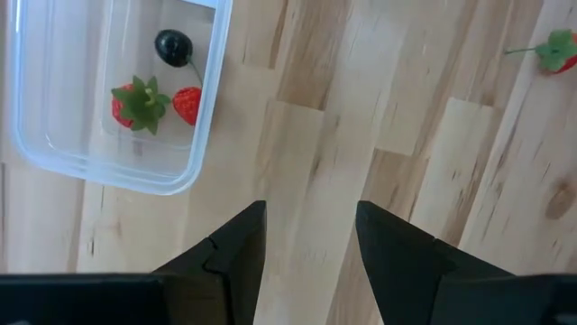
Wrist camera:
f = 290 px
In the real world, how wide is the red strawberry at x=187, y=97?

1.8 cm

